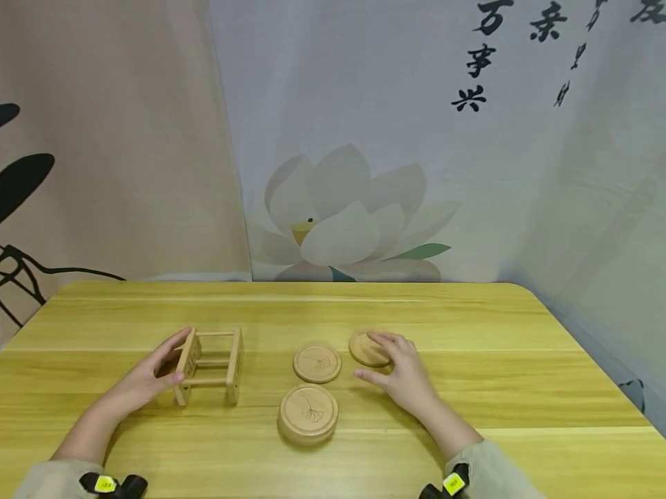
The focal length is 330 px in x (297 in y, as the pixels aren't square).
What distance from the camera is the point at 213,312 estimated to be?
61.6 centimetres

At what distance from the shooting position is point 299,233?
65.0 centimetres

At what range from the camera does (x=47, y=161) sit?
0.49m

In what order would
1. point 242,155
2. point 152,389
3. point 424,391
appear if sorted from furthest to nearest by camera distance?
1. point 242,155
2. point 424,391
3. point 152,389

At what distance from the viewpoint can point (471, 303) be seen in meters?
0.70

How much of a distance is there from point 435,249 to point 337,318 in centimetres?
25.9

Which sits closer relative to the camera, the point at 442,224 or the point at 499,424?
the point at 499,424

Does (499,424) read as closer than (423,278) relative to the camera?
Yes

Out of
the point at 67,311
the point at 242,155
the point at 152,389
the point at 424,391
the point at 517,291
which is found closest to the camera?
the point at 152,389

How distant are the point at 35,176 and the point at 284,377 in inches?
21.25

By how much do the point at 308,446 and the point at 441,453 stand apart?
0.548 ft

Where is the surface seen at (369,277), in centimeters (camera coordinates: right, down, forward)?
(7.9, 6.8, 73.6)

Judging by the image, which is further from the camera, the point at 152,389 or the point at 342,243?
the point at 342,243

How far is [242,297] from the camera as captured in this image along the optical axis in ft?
2.15

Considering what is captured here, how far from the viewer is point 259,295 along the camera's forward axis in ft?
2.20

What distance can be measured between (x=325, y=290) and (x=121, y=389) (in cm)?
40.3

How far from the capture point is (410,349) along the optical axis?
0.51 m

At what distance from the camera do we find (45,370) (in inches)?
18.77

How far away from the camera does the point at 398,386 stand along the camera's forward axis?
18.24 inches

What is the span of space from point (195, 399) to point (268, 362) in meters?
0.12

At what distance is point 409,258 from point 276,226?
0.29 metres

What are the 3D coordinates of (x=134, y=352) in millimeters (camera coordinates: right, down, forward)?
(-334, 193, 533)

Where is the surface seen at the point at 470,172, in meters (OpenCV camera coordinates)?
(0.235, -0.148, 0.596)
